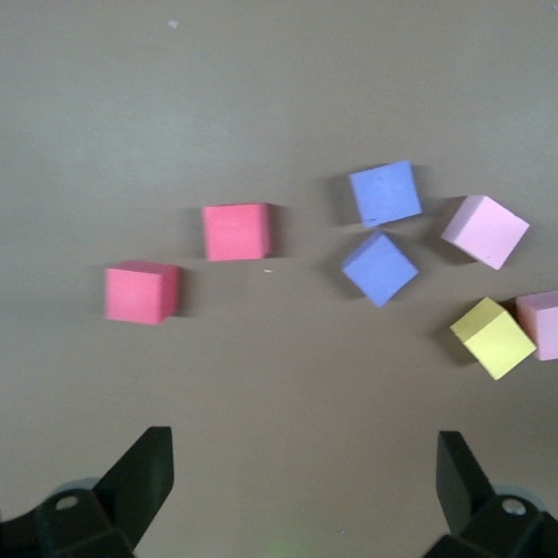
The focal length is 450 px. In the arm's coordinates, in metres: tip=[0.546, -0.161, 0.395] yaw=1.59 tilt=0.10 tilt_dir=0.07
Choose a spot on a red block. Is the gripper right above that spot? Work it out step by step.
Red block: pixel (141, 291)
Going straight down, the gripper lands at: (323, 274)
Error right in the picture ≈ -0.204 m
Error up in the picture ≈ -0.004 m
Picture right, in the arm's axes = (cos(yaw), sin(yaw)) = (cos(1.59), sin(1.59)) = (-0.019, 1.000)
Picture up, in the arm's axes = (-sin(yaw), cos(yaw)) = (-1.000, -0.019)
Move = error right × picture right + error up × picture up = -0.204 × (-0.019, 1.000) + (-0.004) × (-1.000, -0.019) = (0.008, -0.204) m
New position = tip + move = (0.546, -0.161) + (0.008, -0.204) = (0.554, -0.365) m
Distance to move = √(0.008² + (-0.204)²) = 0.204 m
Lined up (within 0.02 m)? 0.204 ≥ 0.02, so no
